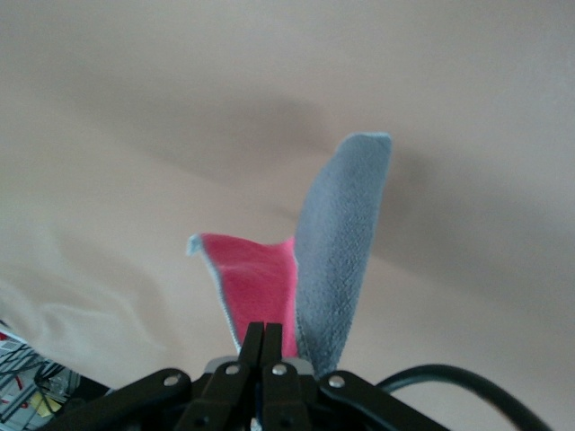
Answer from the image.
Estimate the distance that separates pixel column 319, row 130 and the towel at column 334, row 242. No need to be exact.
30 centimetres

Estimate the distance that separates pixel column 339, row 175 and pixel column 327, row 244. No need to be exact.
5 centimetres

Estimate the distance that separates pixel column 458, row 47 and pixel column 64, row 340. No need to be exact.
95 centimetres

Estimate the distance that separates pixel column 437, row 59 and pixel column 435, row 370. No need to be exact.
50 centimetres

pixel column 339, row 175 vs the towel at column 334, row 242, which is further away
pixel column 339, row 175

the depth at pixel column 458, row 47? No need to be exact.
40 centimetres

